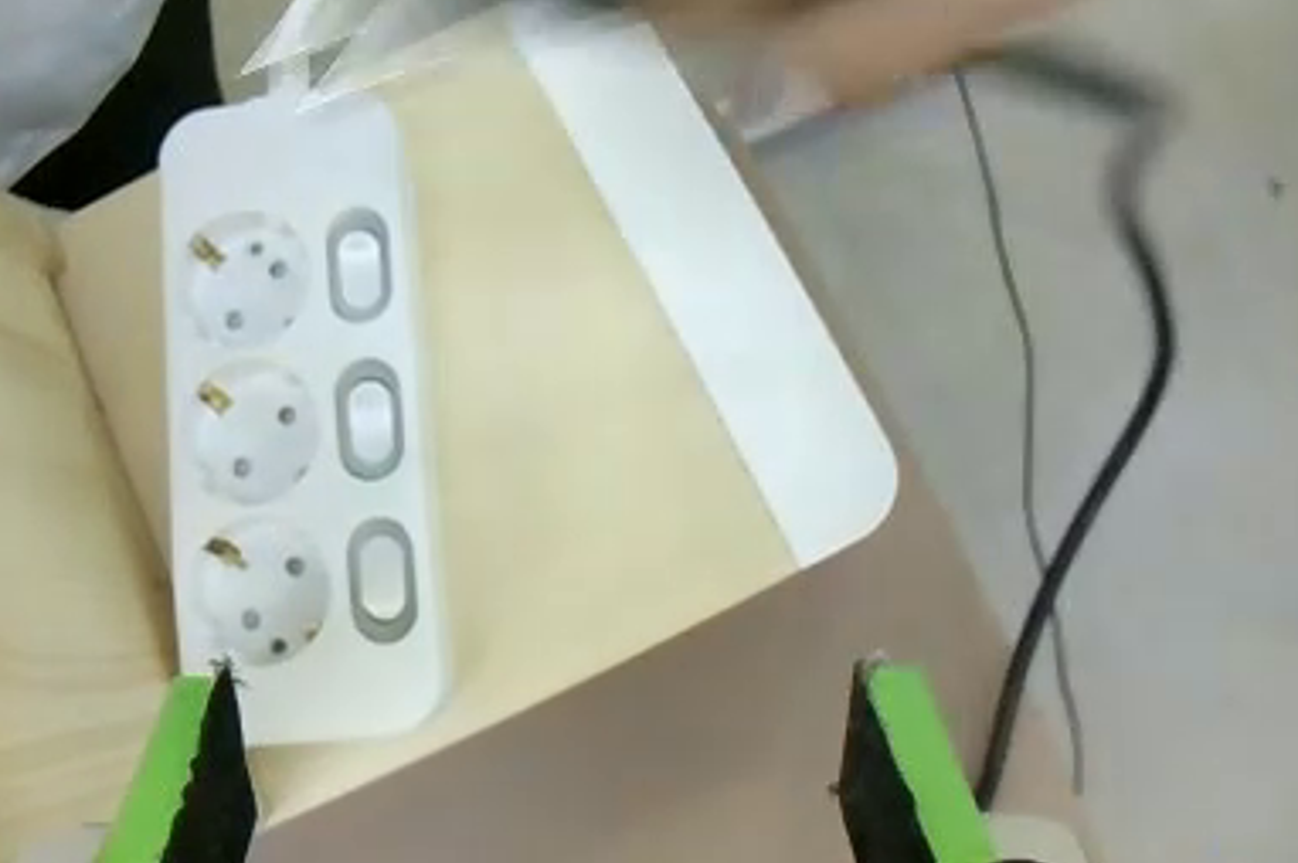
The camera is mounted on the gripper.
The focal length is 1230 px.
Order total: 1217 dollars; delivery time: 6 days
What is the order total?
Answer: 1217 dollars
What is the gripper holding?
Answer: Nothing, its jaws are open
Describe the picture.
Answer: A white power strip with three sockets and three switches lies on a light wooden surface, with open green and black gripper jaws in front and dark cables to the right.
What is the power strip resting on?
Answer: A light wooden surface
What's the overall length of the white power strip near (297, 416)?
Answer: Approx. 17.3 cm
